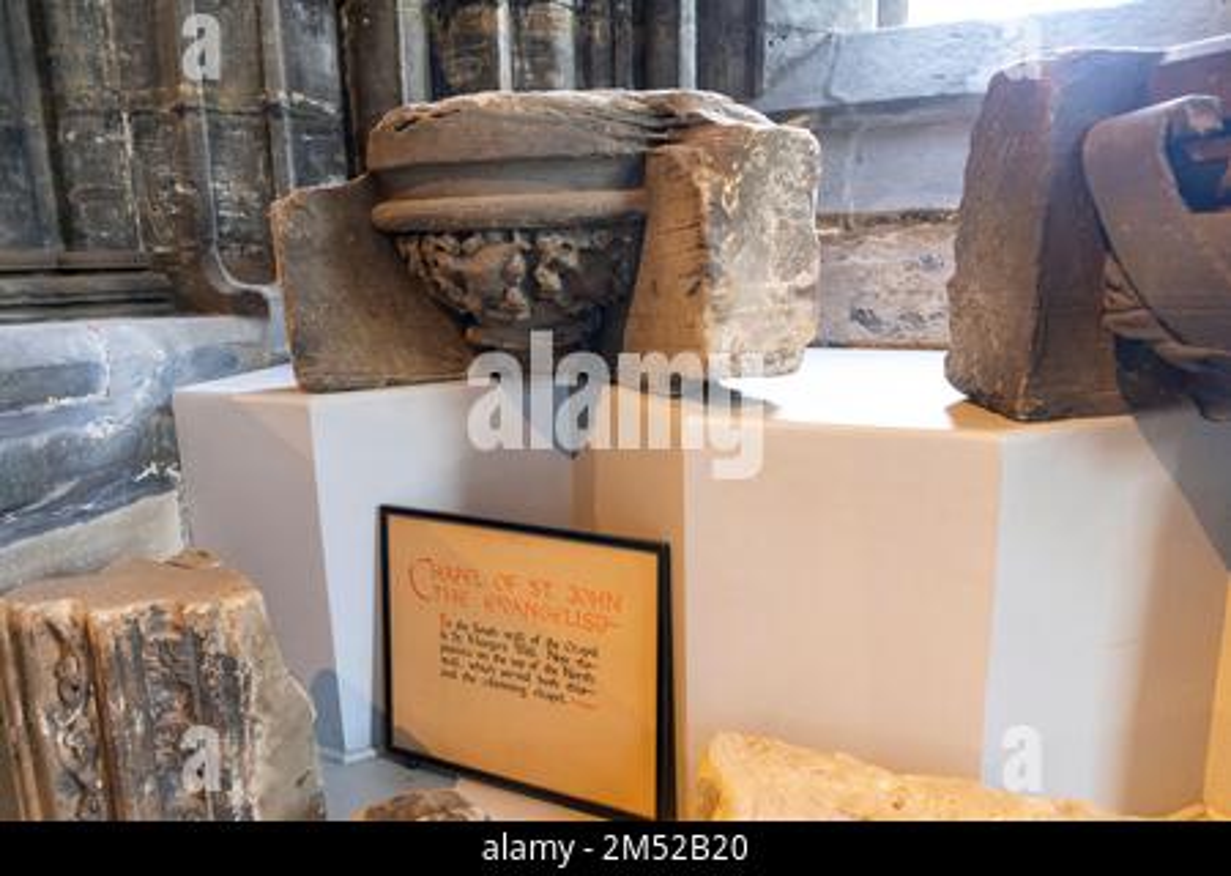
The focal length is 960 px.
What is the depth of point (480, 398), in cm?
108.5
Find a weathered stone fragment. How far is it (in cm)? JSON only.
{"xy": [553, 239], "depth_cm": 96.0}
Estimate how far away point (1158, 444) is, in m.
0.83
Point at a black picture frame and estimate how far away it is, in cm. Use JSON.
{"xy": [660, 666], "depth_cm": 90.1}
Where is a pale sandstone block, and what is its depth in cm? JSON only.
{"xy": [846, 789], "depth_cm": 76.4}
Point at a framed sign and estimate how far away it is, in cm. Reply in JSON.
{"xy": [532, 658], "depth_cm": 97.0}
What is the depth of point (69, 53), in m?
1.34
